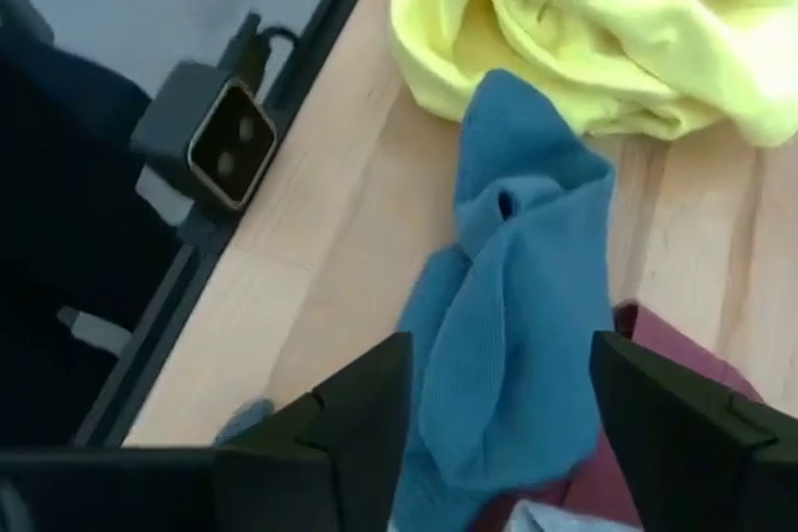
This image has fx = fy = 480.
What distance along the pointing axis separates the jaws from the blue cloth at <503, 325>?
0.044 m
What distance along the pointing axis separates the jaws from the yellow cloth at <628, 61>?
0.118 m
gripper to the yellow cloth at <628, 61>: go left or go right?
right
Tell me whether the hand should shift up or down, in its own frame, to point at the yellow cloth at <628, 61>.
up
